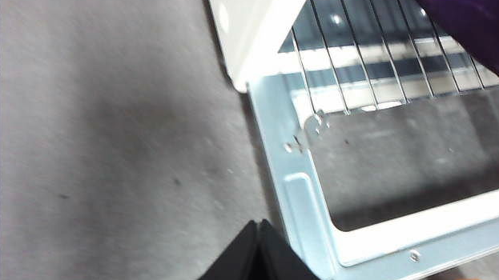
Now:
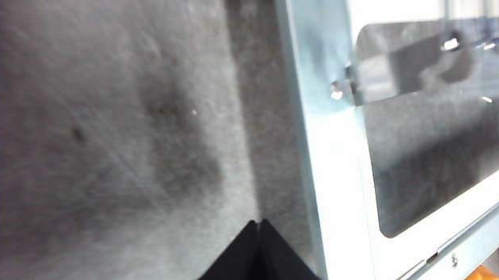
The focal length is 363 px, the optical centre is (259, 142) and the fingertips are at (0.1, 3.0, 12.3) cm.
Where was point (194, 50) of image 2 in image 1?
[230, 142]
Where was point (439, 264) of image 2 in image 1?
[399, 257]
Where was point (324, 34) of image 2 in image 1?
[277, 123]
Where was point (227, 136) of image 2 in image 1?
[249, 182]
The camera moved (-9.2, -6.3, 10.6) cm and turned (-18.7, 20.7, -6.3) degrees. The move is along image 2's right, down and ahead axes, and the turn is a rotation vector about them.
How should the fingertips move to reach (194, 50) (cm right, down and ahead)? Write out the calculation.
Match in image 1: (230, 142)
Lens distortion: small
Corrected for the turn = (230, 142) rotated by (18.7, -20.7, 6.3) degrees = (88, -1)
Parallax in x = 88 − 194 = -106 px
Pixels from centre = 88 − 259 = -171 px
Depth = (focal length × move right − pixels from centre × move ahead) ÷ parallax = (363 × (-9.2) − (-171) × 10.6) ÷ (-106) = (-3339.6 − (-1812.6)) ÷ (-106) = -1527 ÷ (-106) = 14.4 cm
Right of the camera = (x − centre x) × depth ÷ focal length = (194 − 259) × 14.4 ÷ 363 = -2.6 cm
Down from the camera = (y − centre y) × depth ÷ focal length = (50 − 142) × 14.4 ÷ 363 = -3.6 cm
From the fingertips = (right, down, depth) − fingertips = (-2.6, -3.6, 14.4) − (0.1, 3.0, 12.3) = (-2.7, -6.6, 2.1) cm
Would the fingertips close on that exact spot? no
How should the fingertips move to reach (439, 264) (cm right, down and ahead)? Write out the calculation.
Match in image 1: (399, 257)
Lens distortion: small
Corrected for the turn = (399, 257) rotated by (18.7, -20.7, 6.3) degrees = (252, 137)
Parallax in x = 252 − 439 = -187 px
Pixels from centre = 252 − 259 = -7 px
Depth = (focal length × move right − pixels from centre × move ahead) ÷ parallax = (363 × (-9.2) − (-7) × 10.6) ÷ (-187) = (-3339.6 − (-74.2)) ÷ (-187) = -3265.4 ÷ (-187) = 17.5 cm
Right of the camera = (x − centre x) × depth ÷ focal length = (439 − 259) × 17.5 ÷ 363 = 8.7 cm
Down from the camera = (y − centre y) × depth ÷ focal length = (264 − 142) × 17.5 ÷ 363 = 5.9 cm
From the fingertips = (right, down, depth) − fingertips = (8.7, 5.9, 17.5) − (0.1, 3.0, 12.3) = (8.6, 2.9, 5.2) cm
Would the fingertips close on that exact spot? no
